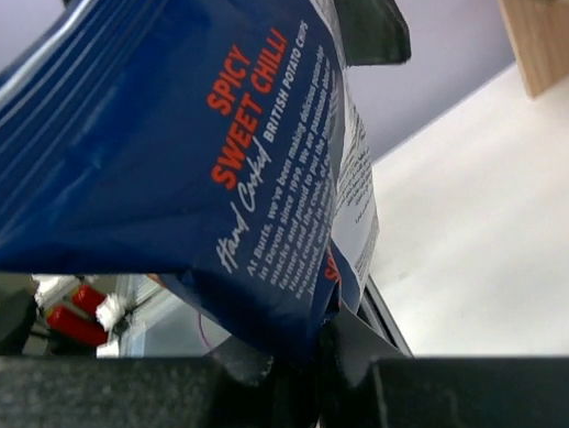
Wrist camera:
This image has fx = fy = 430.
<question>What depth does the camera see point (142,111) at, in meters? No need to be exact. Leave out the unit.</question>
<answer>0.06</answer>
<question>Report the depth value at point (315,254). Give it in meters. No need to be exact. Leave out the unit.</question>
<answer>0.09</answer>
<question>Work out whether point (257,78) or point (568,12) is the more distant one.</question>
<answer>point (568,12)</answer>
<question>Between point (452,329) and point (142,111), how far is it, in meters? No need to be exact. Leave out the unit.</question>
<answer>0.53</answer>
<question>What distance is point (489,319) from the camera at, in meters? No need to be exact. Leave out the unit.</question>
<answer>0.50</answer>
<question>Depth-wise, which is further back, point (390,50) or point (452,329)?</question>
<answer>point (452,329)</answer>
